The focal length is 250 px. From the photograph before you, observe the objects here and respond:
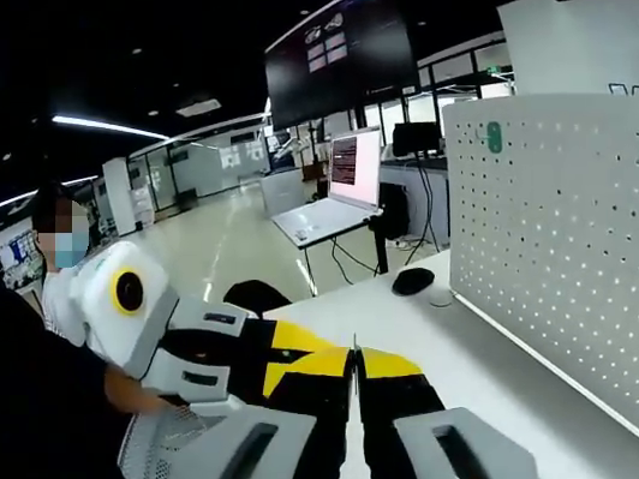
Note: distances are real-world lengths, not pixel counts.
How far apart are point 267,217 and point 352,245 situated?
204.1 centimetres

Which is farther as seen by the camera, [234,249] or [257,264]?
[234,249]

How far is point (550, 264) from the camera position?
220 mm

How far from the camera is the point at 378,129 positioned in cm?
63.9

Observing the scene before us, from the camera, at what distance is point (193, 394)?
110 mm

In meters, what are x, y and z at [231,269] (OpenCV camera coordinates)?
(-1.033, 0.352, 2.825)

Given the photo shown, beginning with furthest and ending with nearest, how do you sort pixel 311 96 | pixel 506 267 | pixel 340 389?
pixel 311 96 > pixel 506 267 > pixel 340 389

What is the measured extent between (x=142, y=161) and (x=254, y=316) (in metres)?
6.684

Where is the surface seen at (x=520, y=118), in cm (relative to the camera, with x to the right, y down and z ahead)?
(24.0, -14.8, 21.0)

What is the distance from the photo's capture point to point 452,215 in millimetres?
412

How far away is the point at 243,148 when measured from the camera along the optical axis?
17.372ft

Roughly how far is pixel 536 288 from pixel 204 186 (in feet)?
19.901

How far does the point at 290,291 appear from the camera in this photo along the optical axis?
2211mm

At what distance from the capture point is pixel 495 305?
341mm

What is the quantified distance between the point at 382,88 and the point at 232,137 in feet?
18.119

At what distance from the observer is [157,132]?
4.757 metres

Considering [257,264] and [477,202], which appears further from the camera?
[257,264]

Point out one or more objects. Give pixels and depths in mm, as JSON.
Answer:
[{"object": "dark computer mouse", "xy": [412, 280], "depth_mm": 536}, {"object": "table", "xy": [481, 354], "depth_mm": 310}]
